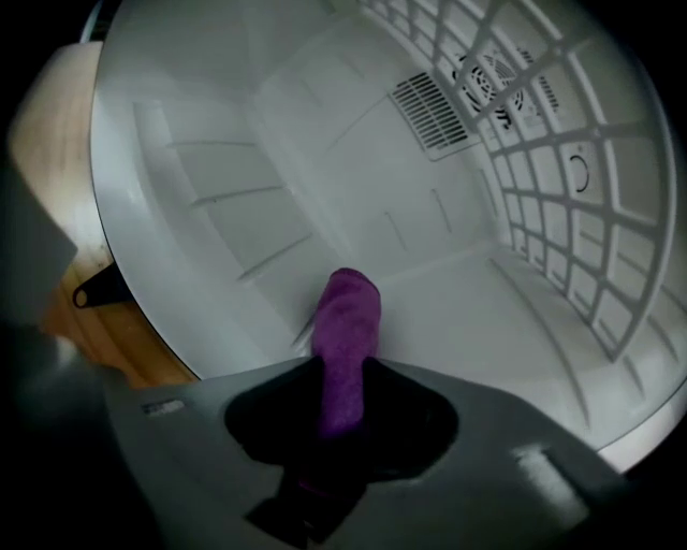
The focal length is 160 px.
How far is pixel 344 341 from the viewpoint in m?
0.10

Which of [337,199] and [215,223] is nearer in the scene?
[215,223]

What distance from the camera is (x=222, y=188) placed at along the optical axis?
0.10 m

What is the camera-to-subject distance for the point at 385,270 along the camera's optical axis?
21.7cm

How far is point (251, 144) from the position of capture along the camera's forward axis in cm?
14.3

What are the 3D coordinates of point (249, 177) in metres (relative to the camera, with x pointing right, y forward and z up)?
(-0.093, 0.132, 0.094)

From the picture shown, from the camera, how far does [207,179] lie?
95 millimetres

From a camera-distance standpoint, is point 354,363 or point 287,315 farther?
point 287,315

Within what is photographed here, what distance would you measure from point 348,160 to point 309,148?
54 mm

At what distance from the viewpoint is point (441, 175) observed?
146 millimetres

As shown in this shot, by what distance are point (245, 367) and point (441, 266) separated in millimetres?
218

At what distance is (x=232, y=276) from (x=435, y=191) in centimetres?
20.9

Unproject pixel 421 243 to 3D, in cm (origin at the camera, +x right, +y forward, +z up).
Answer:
(9.4, 18.6, 3.7)

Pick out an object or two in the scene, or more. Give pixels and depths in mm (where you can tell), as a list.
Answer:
- white grid shelf (580, 214)
- open white fridge (268, 161): 161 mm

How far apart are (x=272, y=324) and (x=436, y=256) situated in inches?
7.60

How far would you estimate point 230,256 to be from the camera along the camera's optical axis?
100 mm

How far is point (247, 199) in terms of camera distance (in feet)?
0.41

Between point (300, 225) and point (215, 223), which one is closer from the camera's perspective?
point (215, 223)
